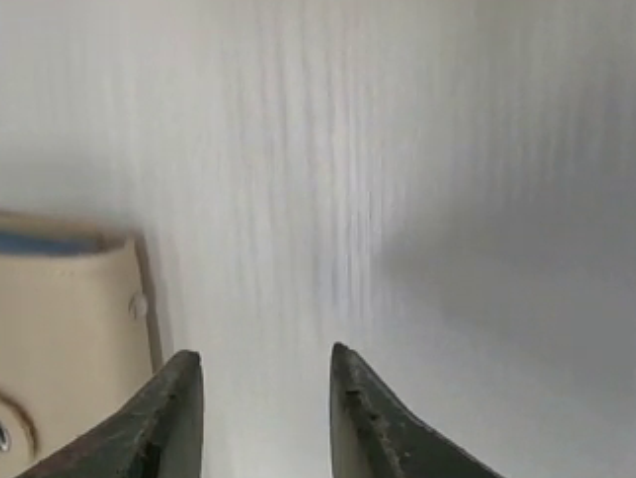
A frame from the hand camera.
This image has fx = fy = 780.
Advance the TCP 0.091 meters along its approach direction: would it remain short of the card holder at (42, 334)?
Nope
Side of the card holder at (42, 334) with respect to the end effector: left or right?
Left
